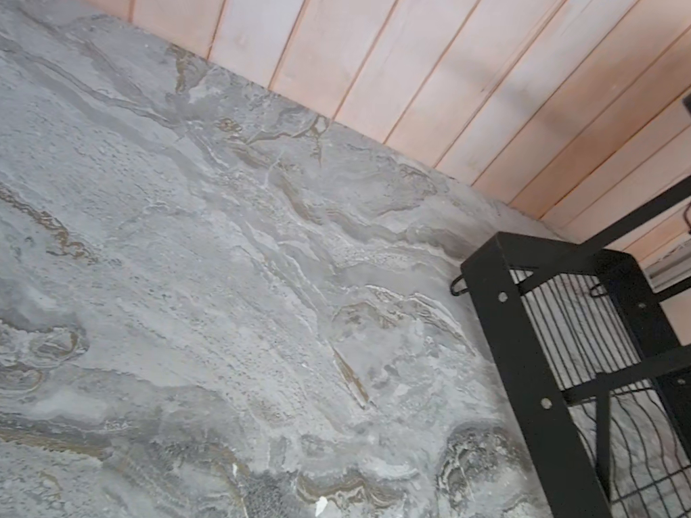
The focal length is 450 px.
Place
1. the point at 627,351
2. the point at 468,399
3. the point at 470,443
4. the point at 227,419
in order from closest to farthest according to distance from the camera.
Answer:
the point at 227,419, the point at 470,443, the point at 468,399, the point at 627,351

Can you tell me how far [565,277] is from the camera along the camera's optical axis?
567 millimetres

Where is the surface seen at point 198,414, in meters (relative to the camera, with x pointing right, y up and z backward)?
(-0.092, -0.093, -0.280)

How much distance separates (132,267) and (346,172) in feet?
0.775

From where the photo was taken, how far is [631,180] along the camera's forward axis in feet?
2.096

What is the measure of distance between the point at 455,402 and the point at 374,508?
0.416 ft

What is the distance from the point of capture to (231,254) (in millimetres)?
357

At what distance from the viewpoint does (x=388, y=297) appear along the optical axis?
0.417 meters

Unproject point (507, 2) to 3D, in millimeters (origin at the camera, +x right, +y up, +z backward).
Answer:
(157, 226, -470)

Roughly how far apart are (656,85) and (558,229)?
0.213m

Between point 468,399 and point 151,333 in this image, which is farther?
point 468,399

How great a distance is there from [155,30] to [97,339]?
0.314m

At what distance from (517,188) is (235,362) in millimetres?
475

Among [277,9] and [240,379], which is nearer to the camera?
[240,379]

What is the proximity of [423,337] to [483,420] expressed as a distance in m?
0.089

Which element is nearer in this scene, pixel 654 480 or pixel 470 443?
pixel 470 443

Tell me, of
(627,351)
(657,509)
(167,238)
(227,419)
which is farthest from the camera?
(627,351)

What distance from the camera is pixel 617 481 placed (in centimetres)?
42.1

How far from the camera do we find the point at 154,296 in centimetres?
30.8

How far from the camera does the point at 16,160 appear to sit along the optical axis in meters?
0.313

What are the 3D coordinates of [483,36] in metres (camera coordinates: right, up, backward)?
(0.141, 0.206, -0.492)

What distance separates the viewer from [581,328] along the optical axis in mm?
526

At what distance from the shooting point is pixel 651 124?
1.891 feet
